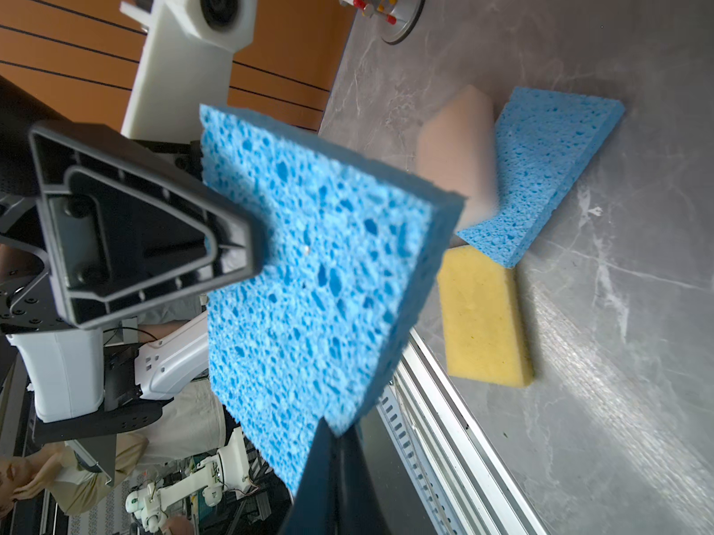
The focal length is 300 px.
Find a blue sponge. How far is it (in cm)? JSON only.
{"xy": [553, 129], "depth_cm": 21.9}
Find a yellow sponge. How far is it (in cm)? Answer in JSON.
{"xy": [484, 339], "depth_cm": 26.5}
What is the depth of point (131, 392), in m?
0.36
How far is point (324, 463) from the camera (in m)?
0.07
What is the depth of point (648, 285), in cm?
19.3
